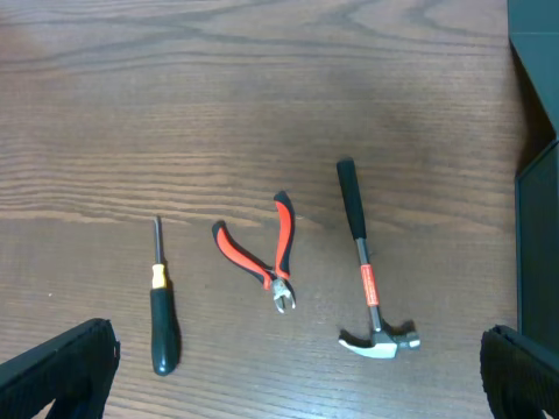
The screwdriver seen at 162,309 — left of the gripper or not? Reply YES or NO.
YES
The hammer seen at 366,279 — left of the gripper or not? Reply YES or NO.
NO
how far ahead along the gripper direction is the screwdriver seen at 162,309
202 millimeters
Forward distance along the tool axis, fingertips to the hammer seen at 366,279?
197 millimeters
